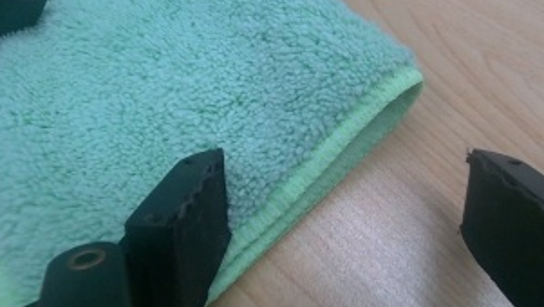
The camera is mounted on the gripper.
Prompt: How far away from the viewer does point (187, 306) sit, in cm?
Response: I'd say 6.9 cm.

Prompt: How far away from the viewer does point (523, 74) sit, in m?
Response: Roughly 0.127 m.

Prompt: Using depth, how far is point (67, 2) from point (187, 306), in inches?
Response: That's roughly 4.3 in.

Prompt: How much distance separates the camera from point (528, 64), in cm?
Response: It's roughly 12.9 cm from the lens.

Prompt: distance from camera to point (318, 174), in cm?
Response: Close to 8.9 cm.

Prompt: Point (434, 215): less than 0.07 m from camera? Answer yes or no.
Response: no

